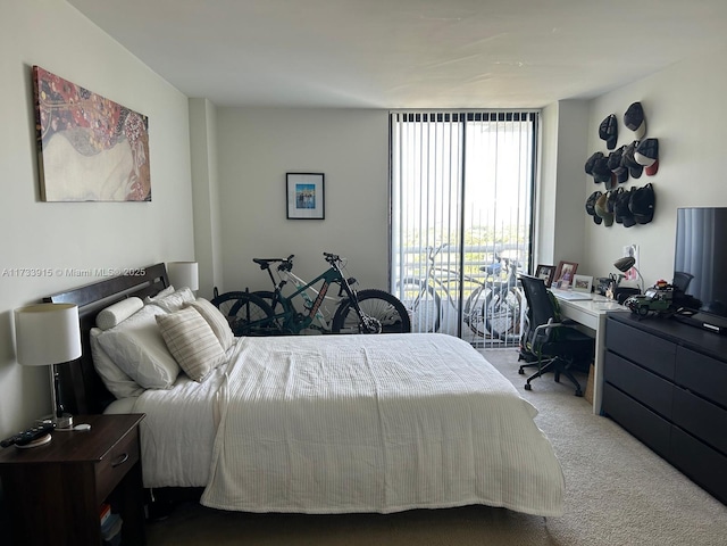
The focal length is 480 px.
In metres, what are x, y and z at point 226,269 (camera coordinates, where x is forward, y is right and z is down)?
(4.94, -1.41, -0.04)

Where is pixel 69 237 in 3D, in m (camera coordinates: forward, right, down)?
(2.39, -1.47, -0.18)

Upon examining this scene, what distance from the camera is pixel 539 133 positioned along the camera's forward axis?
4.98m

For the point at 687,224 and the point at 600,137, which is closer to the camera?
the point at 687,224

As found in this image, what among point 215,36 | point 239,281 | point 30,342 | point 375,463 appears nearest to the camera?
point 30,342

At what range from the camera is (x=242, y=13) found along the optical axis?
2.50 meters

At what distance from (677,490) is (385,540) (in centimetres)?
161

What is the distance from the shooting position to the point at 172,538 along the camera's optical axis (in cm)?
219

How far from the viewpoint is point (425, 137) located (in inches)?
195

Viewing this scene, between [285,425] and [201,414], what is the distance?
39 centimetres

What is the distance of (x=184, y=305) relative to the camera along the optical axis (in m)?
3.11

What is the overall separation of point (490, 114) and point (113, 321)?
13.4 ft

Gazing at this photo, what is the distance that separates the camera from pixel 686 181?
3387mm

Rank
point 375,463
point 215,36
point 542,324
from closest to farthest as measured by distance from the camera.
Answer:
1. point 375,463
2. point 215,36
3. point 542,324

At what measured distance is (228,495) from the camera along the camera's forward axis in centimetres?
214

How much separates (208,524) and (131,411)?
2.14 ft

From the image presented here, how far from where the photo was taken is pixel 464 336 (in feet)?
17.0

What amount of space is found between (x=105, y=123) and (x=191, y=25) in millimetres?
731

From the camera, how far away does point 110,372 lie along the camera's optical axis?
2.34m

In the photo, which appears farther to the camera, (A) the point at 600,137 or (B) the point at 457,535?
(A) the point at 600,137

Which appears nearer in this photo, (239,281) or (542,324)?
(542,324)

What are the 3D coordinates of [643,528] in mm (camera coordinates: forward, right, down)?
(2244, 1313, 1196)

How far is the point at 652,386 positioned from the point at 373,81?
115 inches
